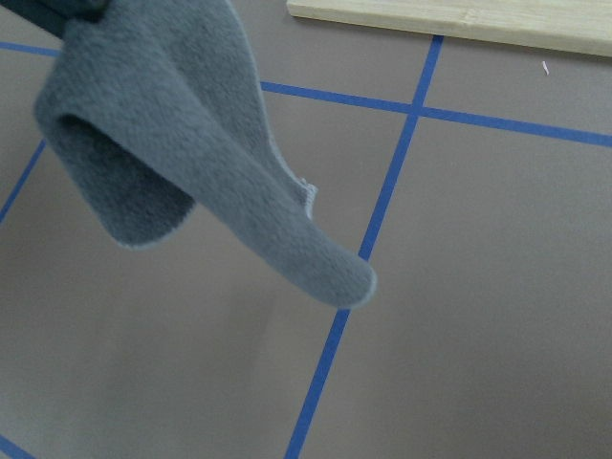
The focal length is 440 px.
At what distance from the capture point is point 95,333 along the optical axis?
0.398 meters

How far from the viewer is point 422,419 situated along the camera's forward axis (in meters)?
0.304

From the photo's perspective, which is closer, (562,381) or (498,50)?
(562,381)

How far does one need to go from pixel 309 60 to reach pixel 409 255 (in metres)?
0.226

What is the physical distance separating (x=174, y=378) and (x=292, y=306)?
0.374ft

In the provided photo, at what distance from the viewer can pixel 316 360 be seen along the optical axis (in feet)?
1.107

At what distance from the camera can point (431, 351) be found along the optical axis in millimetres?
318

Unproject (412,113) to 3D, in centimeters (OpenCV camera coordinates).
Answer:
(9.3, -10.1, 38.9)

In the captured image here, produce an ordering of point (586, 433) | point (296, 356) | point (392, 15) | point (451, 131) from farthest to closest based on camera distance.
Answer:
point (392, 15), point (451, 131), point (296, 356), point (586, 433)

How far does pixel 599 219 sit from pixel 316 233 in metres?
0.265

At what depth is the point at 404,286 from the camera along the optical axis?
0.339 metres

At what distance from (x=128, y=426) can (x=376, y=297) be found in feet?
0.743

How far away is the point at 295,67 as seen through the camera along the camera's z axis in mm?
443

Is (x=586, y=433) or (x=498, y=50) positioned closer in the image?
(x=586, y=433)

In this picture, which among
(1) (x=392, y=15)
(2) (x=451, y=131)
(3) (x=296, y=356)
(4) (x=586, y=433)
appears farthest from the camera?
(1) (x=392, y=15)

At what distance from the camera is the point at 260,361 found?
349 mm

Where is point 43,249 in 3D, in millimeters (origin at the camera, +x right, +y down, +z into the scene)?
(-268, 21, 450)

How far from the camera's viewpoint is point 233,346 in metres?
0.359

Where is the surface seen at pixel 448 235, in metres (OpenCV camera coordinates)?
(0.110, 0.006, 0.344)

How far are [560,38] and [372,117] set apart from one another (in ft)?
0.539

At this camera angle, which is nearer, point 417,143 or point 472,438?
point 472,438

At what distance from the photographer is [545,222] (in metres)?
0.328

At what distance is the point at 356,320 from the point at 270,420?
0.322 feet
